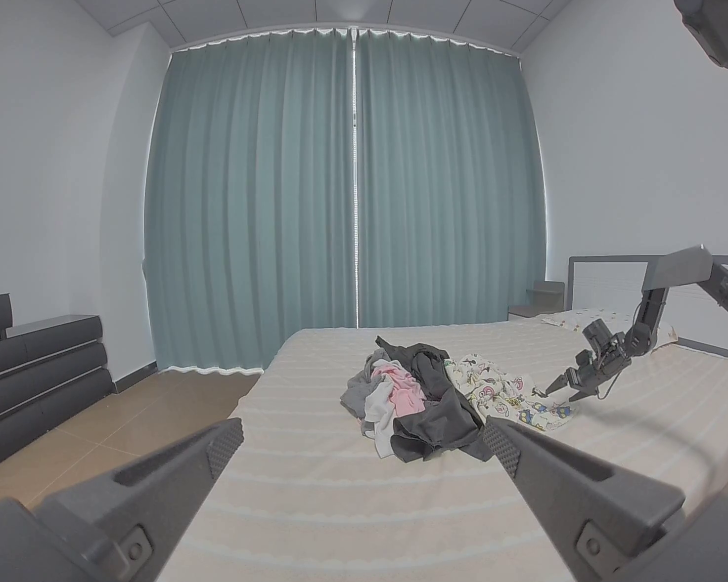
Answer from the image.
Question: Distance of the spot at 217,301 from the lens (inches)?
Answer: The spot at 217,301 lies at roughly 68.6in from the camera.

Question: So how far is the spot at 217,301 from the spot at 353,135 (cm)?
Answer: Measured in 3D, the distance from the spot at 217,301 to the spot at 353,135 is 158.4cm.

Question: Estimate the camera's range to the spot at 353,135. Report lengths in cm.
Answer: Relative to the camera, the spot at 353,135 sits at a depth of 171.1cm.

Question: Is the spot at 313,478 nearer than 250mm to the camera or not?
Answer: No

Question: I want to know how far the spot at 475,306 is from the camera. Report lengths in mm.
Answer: Relative to the camera, the spot at 475,306 sits at a depth of 1916mm.

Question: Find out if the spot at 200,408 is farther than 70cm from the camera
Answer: Yes

